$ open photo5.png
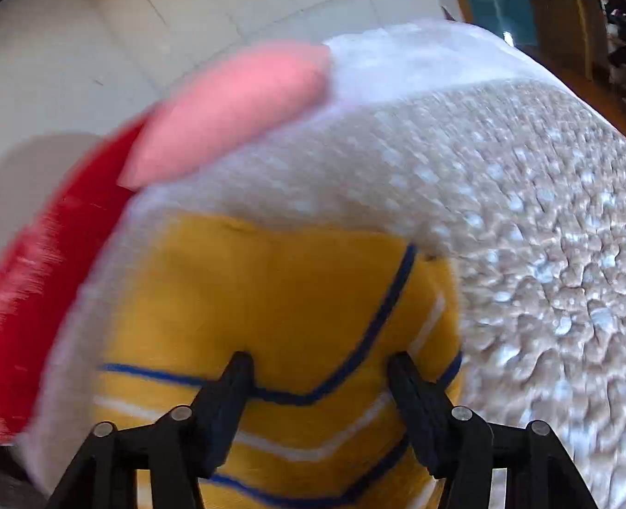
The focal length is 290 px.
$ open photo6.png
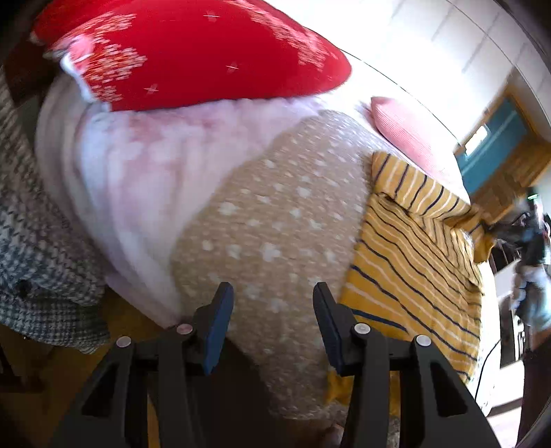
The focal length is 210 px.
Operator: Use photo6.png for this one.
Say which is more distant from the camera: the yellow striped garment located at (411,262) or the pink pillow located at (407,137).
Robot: pink pillow
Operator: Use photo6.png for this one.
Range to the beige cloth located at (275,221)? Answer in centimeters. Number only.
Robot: 23.0
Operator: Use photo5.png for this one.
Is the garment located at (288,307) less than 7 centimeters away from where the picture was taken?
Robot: no
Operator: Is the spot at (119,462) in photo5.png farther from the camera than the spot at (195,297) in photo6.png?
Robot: no
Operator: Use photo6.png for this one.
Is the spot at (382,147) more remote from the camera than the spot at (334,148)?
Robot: yes
